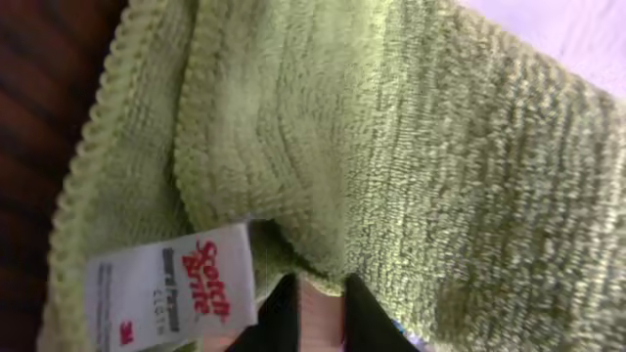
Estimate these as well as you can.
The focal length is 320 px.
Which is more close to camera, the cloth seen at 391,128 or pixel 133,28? Should be pixel 133,28.
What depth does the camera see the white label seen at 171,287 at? I'd estimate 6.6 cm.
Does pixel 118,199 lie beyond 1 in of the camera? Yes
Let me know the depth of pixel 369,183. Somewhere near 10.8 cm.
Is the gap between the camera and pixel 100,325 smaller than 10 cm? Yes
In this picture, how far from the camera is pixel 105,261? Around 6.5 cm.
